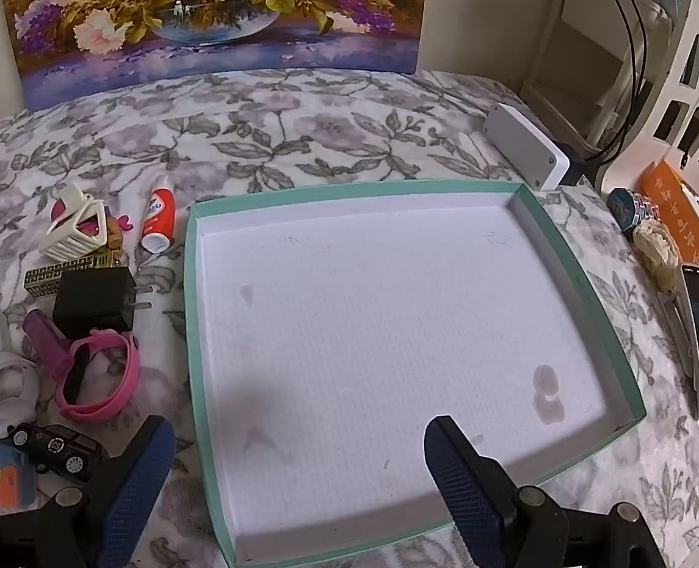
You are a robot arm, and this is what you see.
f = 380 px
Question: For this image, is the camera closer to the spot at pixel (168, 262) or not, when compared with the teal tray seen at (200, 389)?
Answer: No

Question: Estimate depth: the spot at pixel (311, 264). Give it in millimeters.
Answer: 262 millimeters

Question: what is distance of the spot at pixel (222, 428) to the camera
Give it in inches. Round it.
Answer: 7 inches

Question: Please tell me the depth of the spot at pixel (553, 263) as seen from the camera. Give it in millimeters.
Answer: 296 millimeters

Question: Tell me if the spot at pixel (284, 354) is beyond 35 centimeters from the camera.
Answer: No

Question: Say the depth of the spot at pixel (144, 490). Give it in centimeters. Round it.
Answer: 7 centimeters

